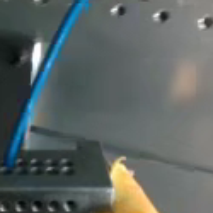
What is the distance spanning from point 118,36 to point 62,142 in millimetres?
64

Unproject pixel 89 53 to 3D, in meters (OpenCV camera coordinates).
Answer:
(-0.009, -0.027, 0.263)

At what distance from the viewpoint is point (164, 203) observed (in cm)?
27.4

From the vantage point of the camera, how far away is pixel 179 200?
0.890 feet

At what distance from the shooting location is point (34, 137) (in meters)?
0.278

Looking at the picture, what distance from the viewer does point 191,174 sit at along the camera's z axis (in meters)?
0.268

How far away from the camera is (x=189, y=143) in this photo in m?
0.264

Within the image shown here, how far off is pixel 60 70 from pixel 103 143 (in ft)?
0.145

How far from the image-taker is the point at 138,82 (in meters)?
0.262

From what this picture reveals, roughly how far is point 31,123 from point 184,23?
93 millimetres

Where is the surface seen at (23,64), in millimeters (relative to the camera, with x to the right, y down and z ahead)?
(-43, -22, 264)

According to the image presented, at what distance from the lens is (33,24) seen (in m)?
0.264

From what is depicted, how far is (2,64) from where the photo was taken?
0.266 m

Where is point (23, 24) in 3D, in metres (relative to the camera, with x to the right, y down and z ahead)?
(-0.043, -0.043, 0.265)

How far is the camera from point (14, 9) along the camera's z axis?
0.866ft
